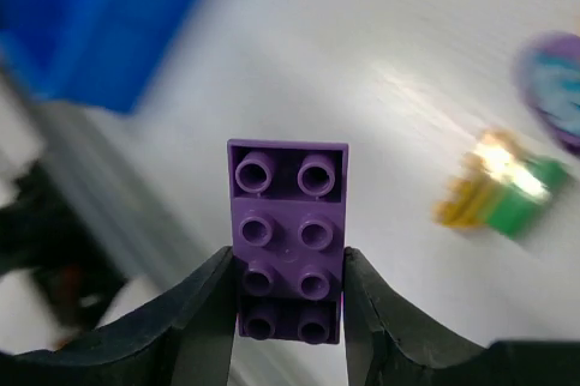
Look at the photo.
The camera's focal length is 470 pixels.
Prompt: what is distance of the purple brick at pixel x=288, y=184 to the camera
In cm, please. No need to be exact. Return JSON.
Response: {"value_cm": 13}

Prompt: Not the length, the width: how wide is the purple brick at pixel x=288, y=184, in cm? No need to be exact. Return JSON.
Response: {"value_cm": 3}

